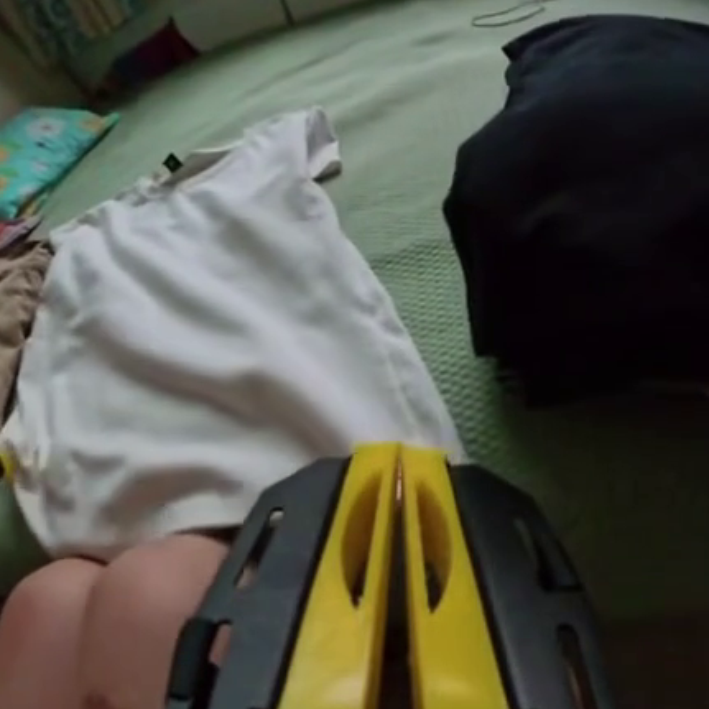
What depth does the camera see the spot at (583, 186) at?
8.2 inches
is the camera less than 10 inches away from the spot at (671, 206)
yes
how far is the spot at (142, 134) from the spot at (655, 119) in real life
44.5 inches
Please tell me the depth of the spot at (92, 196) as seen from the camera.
33.5 inches
